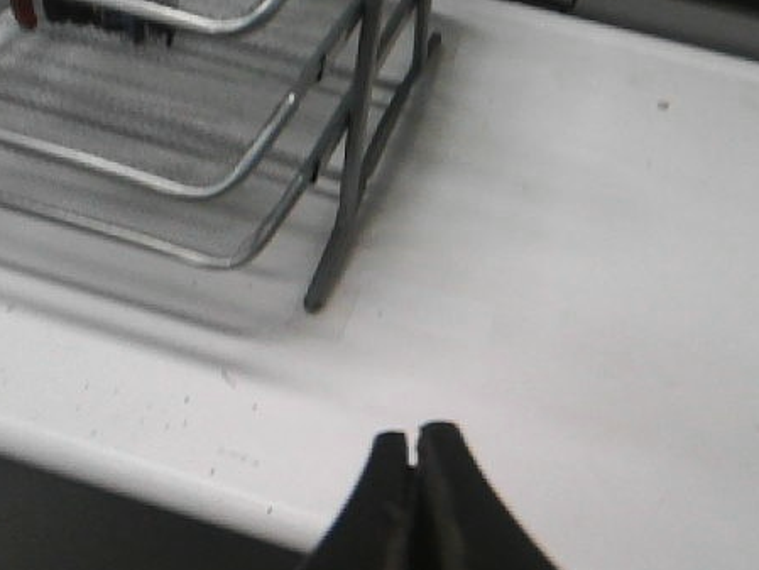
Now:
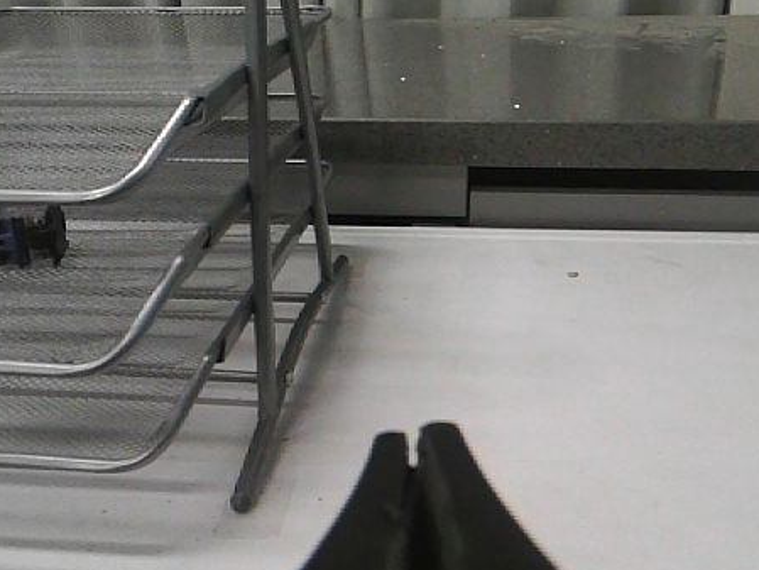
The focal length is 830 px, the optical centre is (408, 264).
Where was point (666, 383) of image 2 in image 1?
[720, 255]
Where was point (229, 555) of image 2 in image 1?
[297, 351]
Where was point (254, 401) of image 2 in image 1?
[335, 196]
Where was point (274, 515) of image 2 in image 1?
[339, 320]
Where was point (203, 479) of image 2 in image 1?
[282, 269]
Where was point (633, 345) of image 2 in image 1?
[700, 205]
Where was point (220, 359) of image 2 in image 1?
[312, 183]
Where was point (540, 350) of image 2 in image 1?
[609, 192]
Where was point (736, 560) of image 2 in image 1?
[726, 451]
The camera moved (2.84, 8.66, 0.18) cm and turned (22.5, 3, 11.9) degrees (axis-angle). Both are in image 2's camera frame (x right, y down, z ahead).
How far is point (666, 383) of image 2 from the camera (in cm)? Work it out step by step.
Match in image 1: (720, 255)
Lens distortion: small
With the camera's turn undone = (720, 255) rotated by (-22.5, -3, -11.9) degrees = (714, 526)
Parallax in y = 526 − 383 = 143 px
Pixels from centre = 526 − 264 = 262 px
Depth = (focal length × move down − pixels from centre × move ahead) / parallax = (830 × 8.66 − 262 × 0.18) / 143 = (7187.8 − 47.16) / 143 = 7140.64 / 143 = 49.9 cm
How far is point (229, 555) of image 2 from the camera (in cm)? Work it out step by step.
Match in image 1: (297, 351)
Lens distortion: small
With the camera's turn undone = (297, 351) rotated by (-22.5, -3, -11.9) degrees = (295, 745)
Parallax in y = 745 − 555 = 190 px
Pixels from centre = 745 − 264 = 481 px
Depth = (focal length × move down − pixels from centre × move ahead) / parallax = (830 × 8.66 − 481 × 0.18) / 190 = (7187.8 − 86.58) / 190 = 7101.22 / 190 = 37.4 cm
